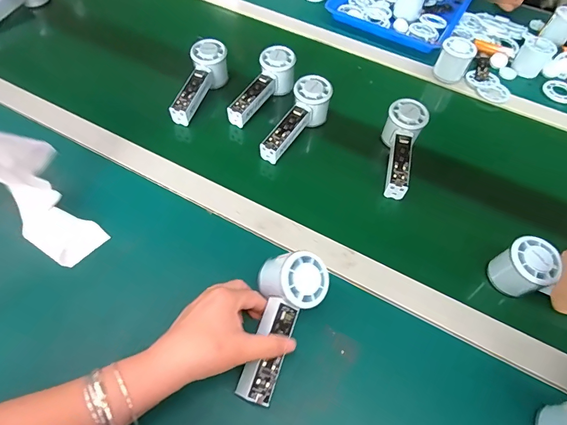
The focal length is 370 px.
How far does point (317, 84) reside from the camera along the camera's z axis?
56.0cm

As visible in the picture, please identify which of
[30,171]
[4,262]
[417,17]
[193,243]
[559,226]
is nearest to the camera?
[30,171]

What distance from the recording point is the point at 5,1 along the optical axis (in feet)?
2.306

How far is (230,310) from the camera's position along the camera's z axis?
13.73 inches

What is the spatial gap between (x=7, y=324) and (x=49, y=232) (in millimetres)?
161

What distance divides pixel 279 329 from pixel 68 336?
13.96 inches

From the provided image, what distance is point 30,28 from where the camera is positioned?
30.16 inches

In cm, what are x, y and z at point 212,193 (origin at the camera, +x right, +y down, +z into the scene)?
(-9.5, -2.6, 50.3)

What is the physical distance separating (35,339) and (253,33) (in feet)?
3.309

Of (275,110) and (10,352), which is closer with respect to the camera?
(10,352)

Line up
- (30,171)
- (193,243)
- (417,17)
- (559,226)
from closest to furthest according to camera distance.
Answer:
1. (30,171)
2. (193,243)
3. (417,17)
4. (559,226)

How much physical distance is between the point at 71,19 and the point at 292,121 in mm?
1095

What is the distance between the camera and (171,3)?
1150 millimetres

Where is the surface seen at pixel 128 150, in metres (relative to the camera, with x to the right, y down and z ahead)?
(-0.219, -0.089, 0.527)

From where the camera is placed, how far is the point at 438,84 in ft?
2.301

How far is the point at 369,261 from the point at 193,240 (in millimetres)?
298

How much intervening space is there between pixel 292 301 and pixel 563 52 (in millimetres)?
733

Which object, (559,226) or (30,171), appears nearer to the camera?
(30,171)

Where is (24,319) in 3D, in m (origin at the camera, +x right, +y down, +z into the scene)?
(-0.358, 0.147, 0.513)

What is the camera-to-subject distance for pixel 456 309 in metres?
0.430

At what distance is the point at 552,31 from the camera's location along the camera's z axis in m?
0.727

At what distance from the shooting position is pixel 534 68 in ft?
2.303

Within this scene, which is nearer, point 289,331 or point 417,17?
point 289,331
